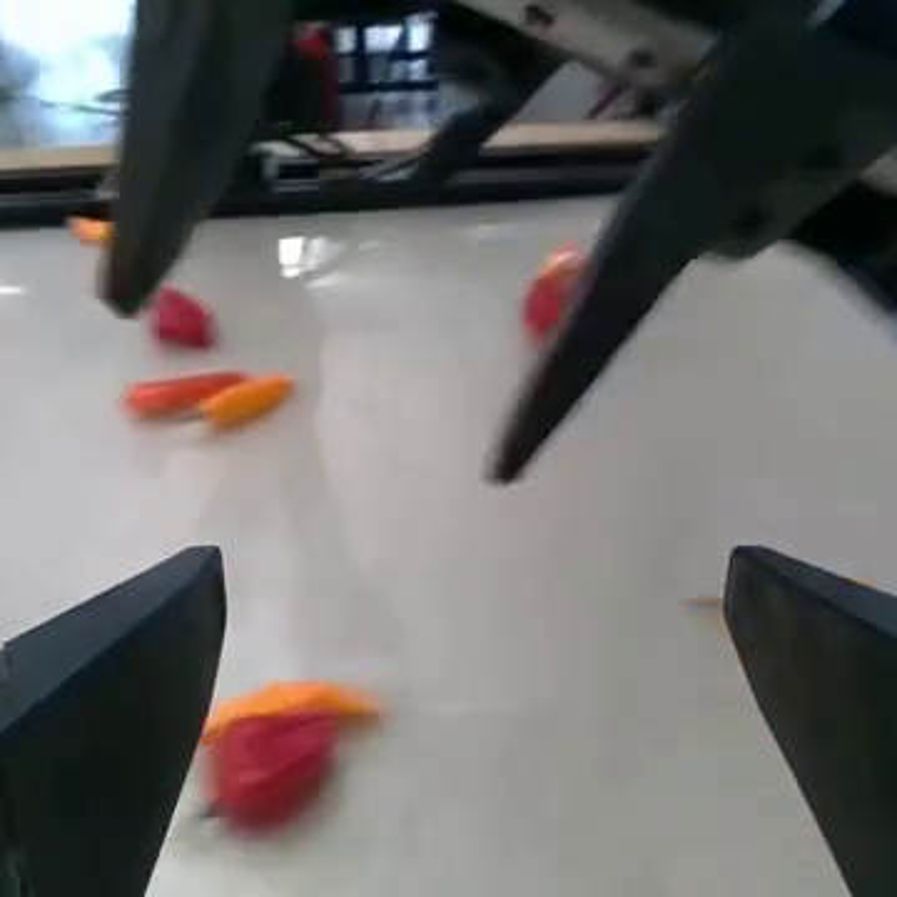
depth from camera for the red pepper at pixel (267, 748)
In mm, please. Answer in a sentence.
Relative to the camera, the red pepper at pixel (267, 748) sits at a depth of 219 millimetres.
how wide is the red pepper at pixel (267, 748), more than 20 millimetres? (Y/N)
Y
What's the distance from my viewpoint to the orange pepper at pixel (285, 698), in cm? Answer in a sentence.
From the lens, the orange pepper at pixel (285, 698) is about 23.9 centimetres away.
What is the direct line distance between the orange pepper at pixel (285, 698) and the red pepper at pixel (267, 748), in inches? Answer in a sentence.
A straight line from the orange pepper at pixel (285, 698) to the red pepper at pixel (267, 748) would be 0.8 inches long.
